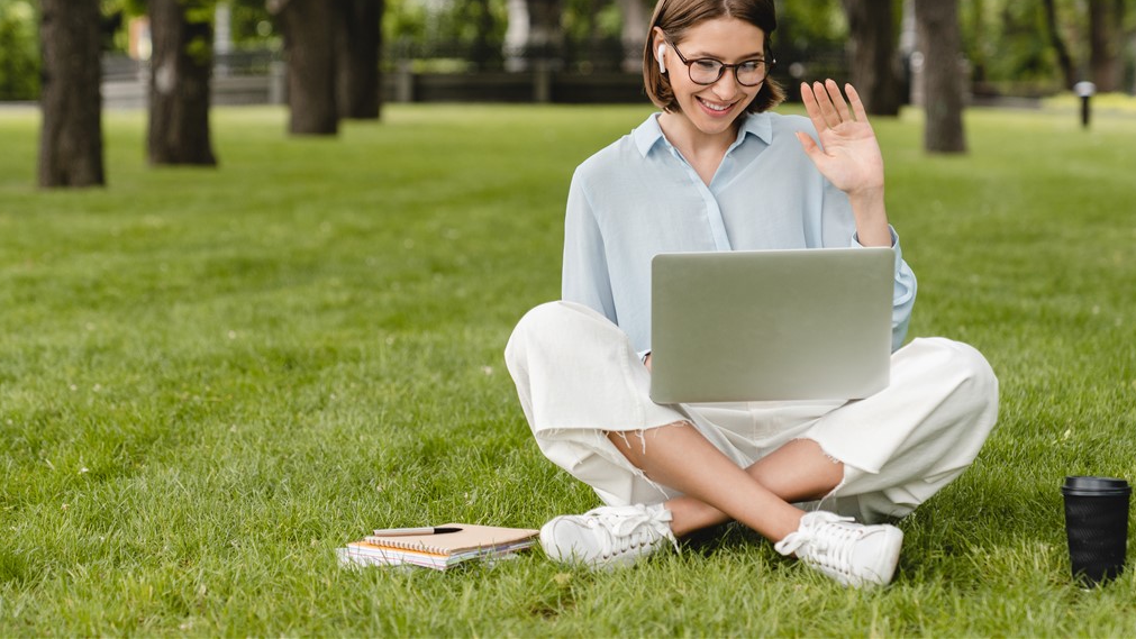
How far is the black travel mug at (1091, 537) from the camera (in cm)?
346.9
